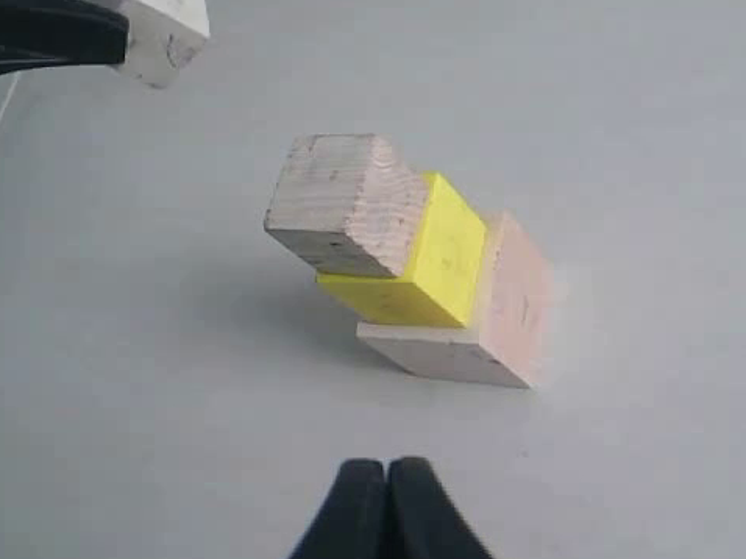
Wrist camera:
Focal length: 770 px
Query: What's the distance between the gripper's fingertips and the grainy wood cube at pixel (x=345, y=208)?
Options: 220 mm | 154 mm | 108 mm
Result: 220 mm
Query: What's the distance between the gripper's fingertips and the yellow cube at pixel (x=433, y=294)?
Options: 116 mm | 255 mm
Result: 255 mm
